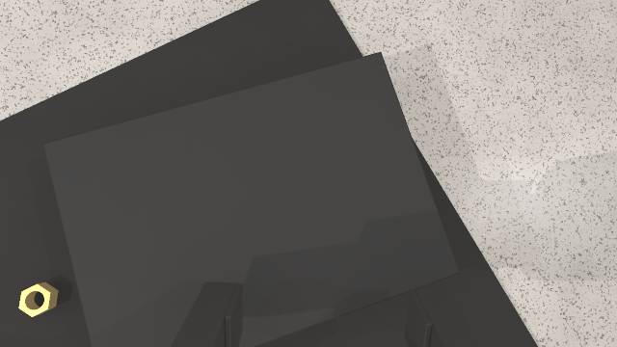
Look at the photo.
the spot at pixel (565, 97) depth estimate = 225 millimetres
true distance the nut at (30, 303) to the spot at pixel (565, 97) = 304 millimetres
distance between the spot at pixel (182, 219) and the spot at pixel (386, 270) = 91 millimetres
